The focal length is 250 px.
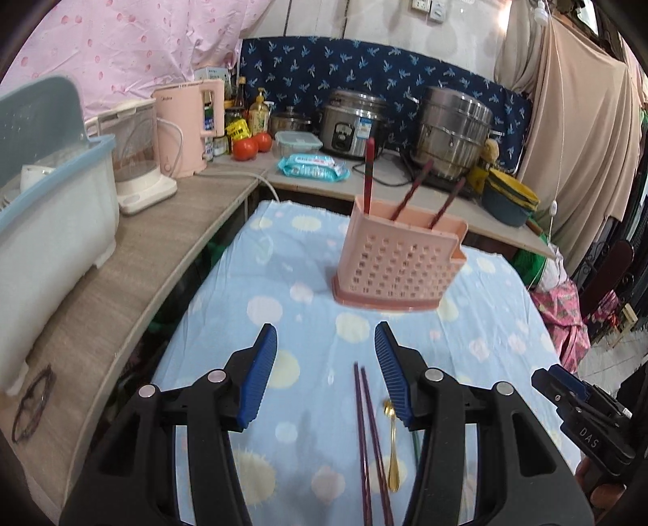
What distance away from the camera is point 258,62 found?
859 mm

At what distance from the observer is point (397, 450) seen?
20.8 cm

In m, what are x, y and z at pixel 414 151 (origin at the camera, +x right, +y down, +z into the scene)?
(0.331, -0.406, 0.809)

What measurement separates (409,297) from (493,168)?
879 millimetres

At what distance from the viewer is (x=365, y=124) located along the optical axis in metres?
0.77

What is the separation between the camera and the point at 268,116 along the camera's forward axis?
89.3 centimetres

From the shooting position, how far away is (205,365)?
0.25 meters

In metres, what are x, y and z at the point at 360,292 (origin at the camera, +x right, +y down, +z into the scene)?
(0.051, 0.042, 0.349)

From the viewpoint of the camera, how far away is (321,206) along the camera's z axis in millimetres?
666

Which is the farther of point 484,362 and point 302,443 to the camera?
point 484,362

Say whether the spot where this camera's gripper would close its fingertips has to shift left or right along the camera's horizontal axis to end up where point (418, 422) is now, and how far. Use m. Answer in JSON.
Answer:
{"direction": "right", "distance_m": 0.029}

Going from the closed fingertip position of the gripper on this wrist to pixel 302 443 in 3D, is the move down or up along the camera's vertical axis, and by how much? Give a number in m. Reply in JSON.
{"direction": "down", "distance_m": 0.151}

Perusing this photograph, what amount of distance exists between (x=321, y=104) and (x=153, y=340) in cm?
112.5

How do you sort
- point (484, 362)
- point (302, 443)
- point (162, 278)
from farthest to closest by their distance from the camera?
point (484, 362) → point (162, 278) → point (302, 443)

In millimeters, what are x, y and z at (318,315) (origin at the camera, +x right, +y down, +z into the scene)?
(-9, 72, 336)

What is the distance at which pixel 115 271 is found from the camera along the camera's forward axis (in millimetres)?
269

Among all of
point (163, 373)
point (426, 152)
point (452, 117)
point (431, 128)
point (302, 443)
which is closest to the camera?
point (302, 443)

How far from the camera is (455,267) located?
0.33 metres

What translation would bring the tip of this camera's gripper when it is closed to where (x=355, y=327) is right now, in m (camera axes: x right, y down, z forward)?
(0.043, 0.054, 0.201)

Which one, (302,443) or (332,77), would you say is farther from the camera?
(332,77)

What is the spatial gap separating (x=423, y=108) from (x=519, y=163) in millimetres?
624

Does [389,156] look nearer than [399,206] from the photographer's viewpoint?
No

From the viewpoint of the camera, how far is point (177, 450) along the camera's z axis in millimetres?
166

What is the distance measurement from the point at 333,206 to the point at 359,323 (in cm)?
40.4

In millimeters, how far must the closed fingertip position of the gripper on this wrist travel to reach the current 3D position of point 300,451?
173

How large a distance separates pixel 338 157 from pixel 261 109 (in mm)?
389

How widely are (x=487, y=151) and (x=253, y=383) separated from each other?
3.574ft
